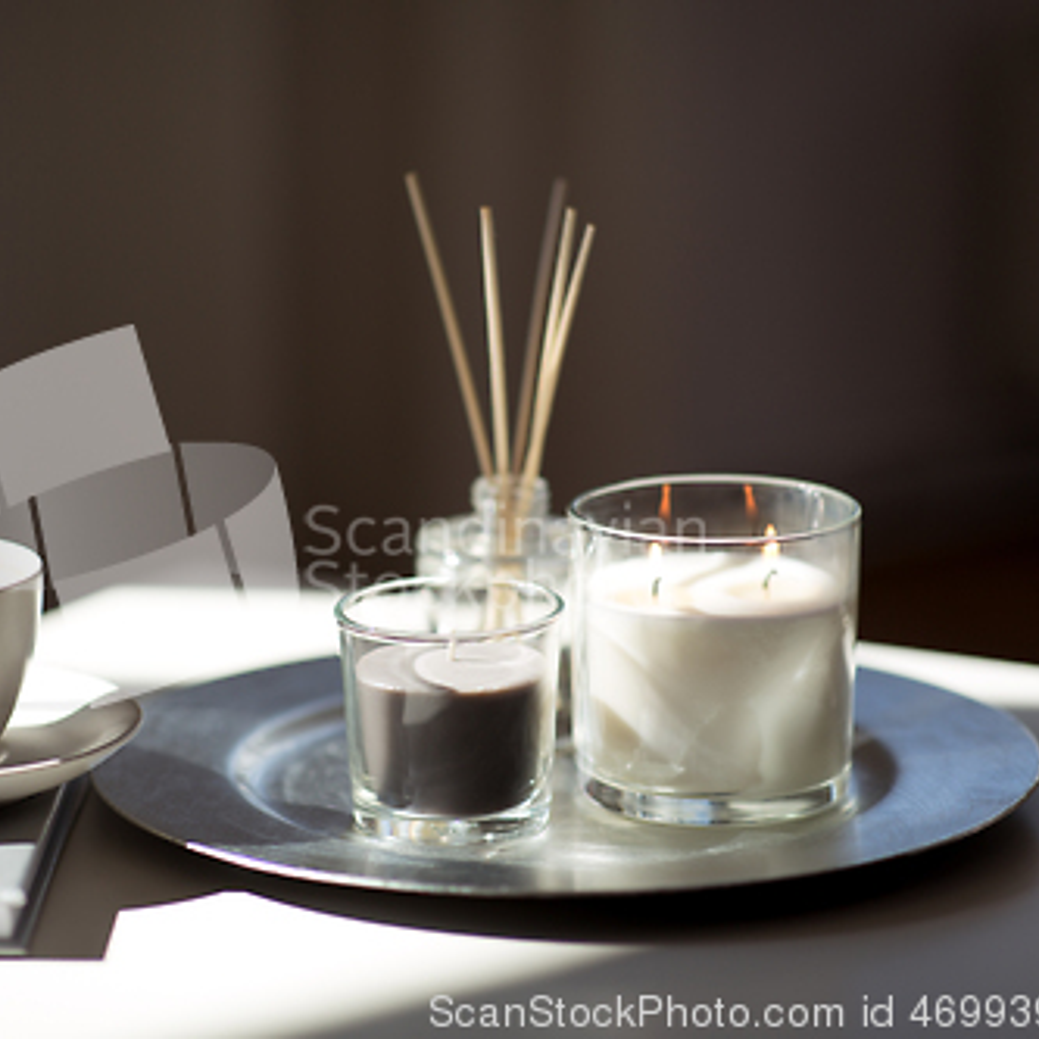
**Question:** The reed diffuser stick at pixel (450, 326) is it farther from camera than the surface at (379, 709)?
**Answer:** Yes.

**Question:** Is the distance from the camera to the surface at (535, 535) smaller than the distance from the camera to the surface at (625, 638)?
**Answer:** No.

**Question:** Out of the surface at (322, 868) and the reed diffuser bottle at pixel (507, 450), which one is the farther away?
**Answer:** The reed diffuser bottle at pixel (507, 450).

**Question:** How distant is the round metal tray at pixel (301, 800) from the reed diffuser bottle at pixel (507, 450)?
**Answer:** About 16.8 centimetres.

